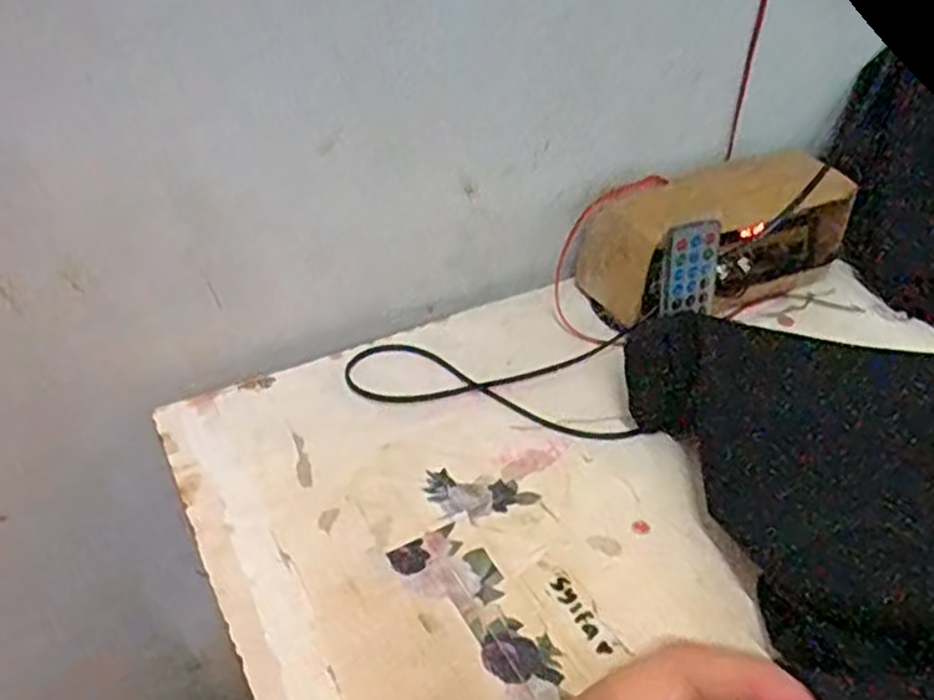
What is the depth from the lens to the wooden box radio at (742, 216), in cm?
56.5
